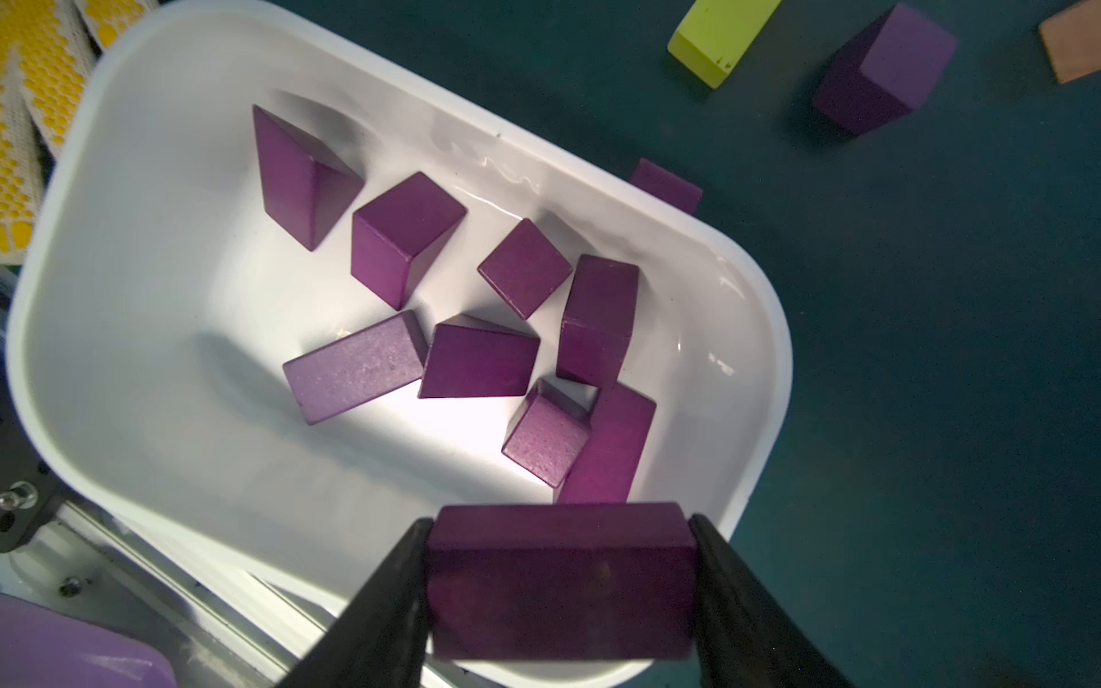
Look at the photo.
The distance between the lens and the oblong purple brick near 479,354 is 16.5 cm.
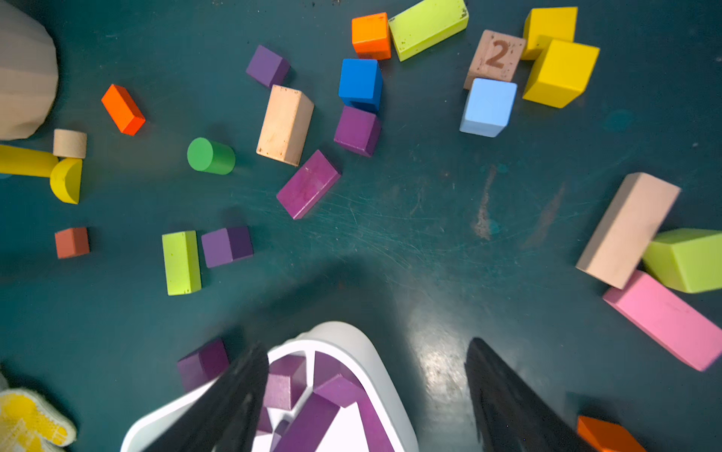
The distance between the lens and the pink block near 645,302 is 17.4 cm.
